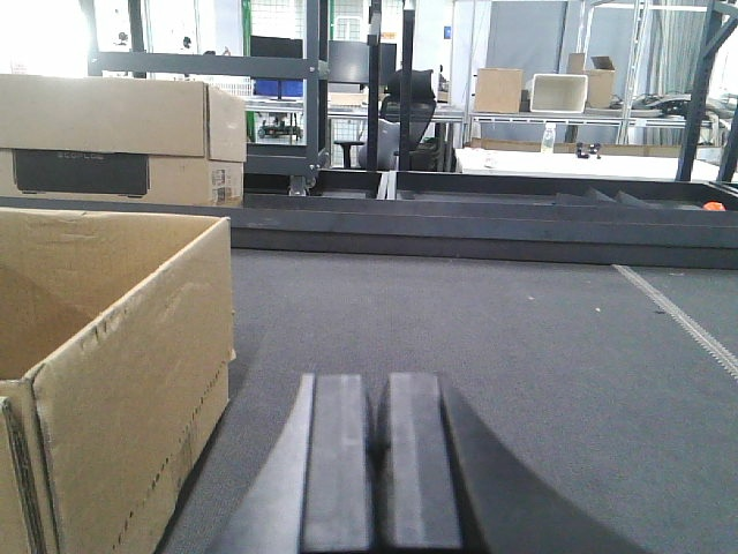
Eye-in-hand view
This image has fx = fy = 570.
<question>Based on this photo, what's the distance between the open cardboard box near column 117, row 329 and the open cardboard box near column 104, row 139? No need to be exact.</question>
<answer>84 centimetres.</answer>
